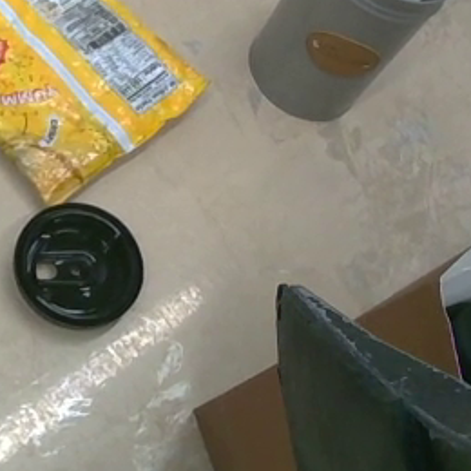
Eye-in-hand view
Ignore everything else; how wide is the black lid at column 78, row 258? Tell me briefly.
Maybe 0.087 metres.
How far does the camera sit from the yellow packet at column 42, row 57? Tell me briefly.
Estimated at 0.543 metres.
